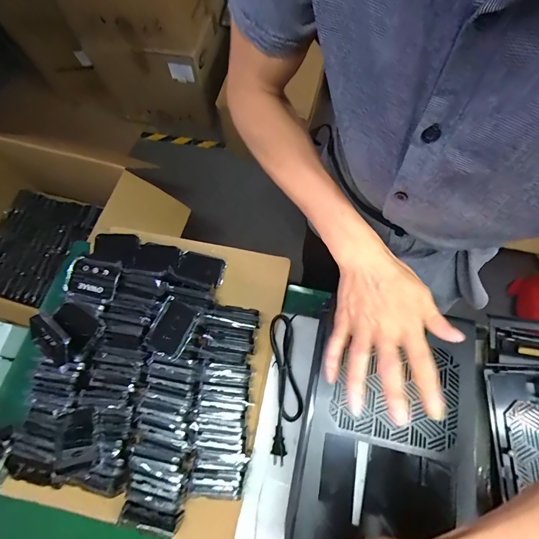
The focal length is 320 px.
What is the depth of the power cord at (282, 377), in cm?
55.0
